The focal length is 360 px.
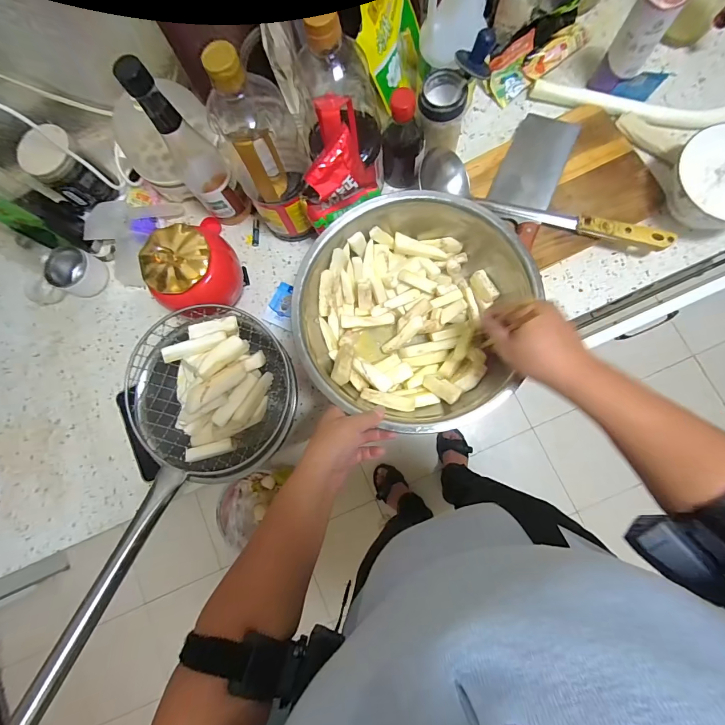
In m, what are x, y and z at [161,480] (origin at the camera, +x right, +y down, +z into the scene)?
(-0.246, 0.145, 0.435)

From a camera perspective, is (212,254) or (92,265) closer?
(212,254)

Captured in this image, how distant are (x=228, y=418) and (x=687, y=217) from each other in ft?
2.240

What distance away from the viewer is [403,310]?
51.7 centimetres

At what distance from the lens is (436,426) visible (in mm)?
409

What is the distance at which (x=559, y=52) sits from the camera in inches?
22.23

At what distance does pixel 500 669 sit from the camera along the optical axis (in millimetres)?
176

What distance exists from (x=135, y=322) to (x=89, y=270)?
10.9 centimetres

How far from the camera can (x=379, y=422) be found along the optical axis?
0.400 m

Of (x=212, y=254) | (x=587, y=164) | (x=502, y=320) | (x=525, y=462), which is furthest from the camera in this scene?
(x=525, y=462)

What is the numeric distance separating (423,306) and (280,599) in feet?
1.231

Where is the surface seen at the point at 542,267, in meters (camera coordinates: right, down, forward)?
(0.265, -0.140, 0.526)

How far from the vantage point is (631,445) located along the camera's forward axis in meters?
0.298

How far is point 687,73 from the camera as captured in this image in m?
0.565

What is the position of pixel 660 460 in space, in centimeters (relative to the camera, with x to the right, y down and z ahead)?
(23.6, 7.8, 28.2)

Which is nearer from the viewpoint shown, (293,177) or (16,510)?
(293,177)

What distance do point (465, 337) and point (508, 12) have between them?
1.626 ft

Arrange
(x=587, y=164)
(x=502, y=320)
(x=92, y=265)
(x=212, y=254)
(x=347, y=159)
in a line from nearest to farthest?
(x=502, y=320)
(x=347, y=159)
(x=212, y=254)
(x=587, y=164)
(x=92, y=265)

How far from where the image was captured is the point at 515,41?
1.859ft

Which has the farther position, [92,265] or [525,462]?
[525,462]

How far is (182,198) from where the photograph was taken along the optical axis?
59.4 cm

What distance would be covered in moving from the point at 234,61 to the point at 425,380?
40.4 cm

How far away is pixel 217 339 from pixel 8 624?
5.601ft
